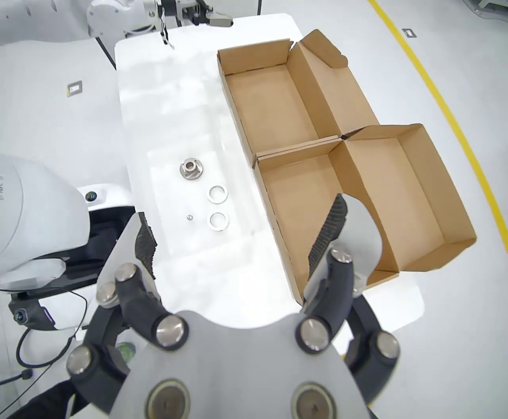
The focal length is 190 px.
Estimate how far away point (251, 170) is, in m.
0.482
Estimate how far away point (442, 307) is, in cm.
105.1
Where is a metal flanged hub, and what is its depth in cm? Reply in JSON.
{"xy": [190, 168], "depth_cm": 45.8}
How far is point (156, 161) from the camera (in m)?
0.473
